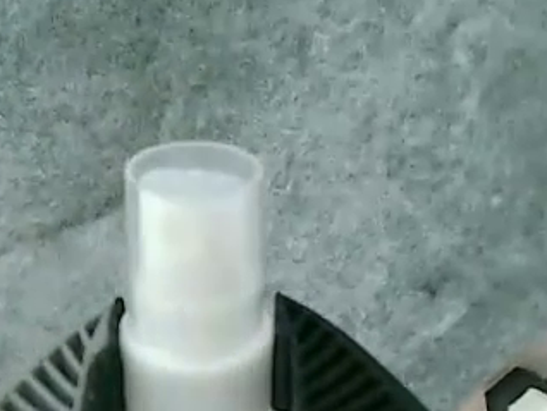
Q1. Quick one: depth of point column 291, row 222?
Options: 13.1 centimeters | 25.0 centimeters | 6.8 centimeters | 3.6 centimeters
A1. 25.0 centimeters

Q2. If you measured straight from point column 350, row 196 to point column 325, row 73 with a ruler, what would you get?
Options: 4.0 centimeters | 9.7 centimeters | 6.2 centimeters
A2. 4.0 centimeters

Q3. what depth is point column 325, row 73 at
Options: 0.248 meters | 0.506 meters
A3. 0.248 meters

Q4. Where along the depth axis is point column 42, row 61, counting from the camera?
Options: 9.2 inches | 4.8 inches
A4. 9.2 inches

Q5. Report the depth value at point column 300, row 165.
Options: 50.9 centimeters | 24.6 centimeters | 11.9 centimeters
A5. 24.6 centimeters

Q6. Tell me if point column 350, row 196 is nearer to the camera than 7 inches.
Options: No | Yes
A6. No

